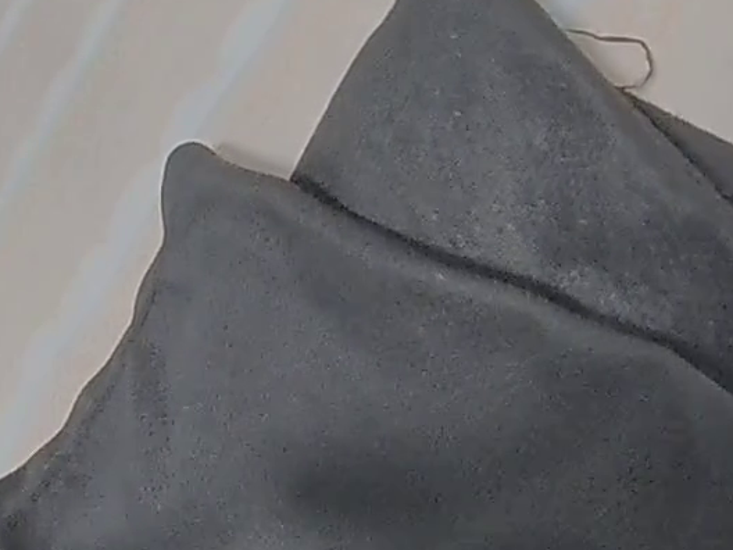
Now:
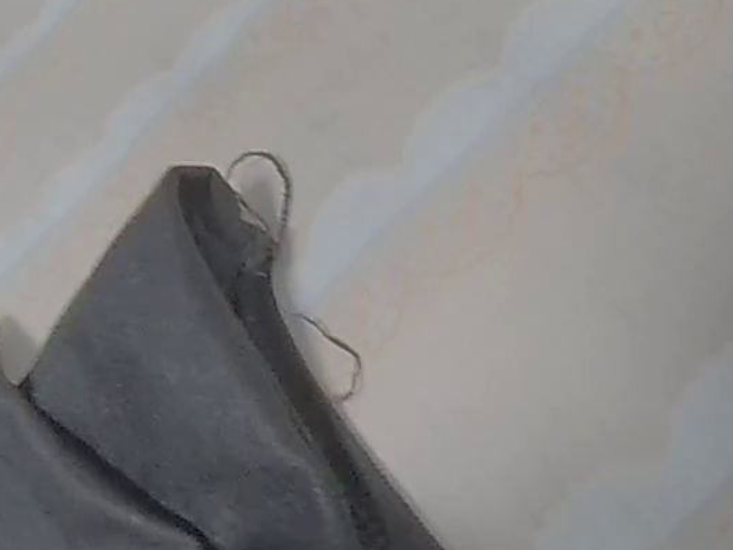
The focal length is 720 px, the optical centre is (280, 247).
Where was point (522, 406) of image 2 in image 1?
out of view
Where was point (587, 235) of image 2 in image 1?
out of view
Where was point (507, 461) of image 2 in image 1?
out of view
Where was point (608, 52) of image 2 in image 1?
out of view
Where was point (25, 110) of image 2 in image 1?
out of view
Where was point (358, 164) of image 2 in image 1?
out of view
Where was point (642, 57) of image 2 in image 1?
out of view
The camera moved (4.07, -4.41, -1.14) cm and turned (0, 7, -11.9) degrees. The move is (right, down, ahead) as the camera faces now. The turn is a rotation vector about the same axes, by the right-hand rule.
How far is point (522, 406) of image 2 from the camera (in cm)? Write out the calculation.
In image 1: out of view, so can't triangulate
Depth by eye ≈ 11.7 cm
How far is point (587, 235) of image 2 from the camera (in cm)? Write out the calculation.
In image 1: out of view, so can't triangulate
Depth by eye ≈ 12.2 cm
